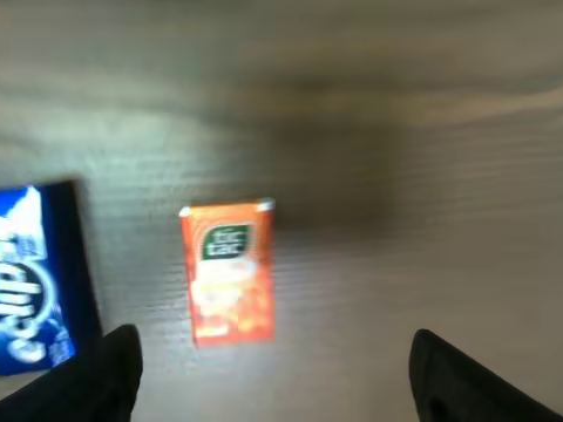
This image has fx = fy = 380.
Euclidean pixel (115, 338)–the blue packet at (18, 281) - 8.2 cm
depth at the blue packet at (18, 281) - 14.2 cm
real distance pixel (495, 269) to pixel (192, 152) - 16.1 cm
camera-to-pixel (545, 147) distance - 19.0 cm
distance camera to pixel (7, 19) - 14.6 cm
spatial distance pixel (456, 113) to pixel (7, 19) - 19.6 cm
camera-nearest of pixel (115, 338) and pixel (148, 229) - pixel (115, 338)
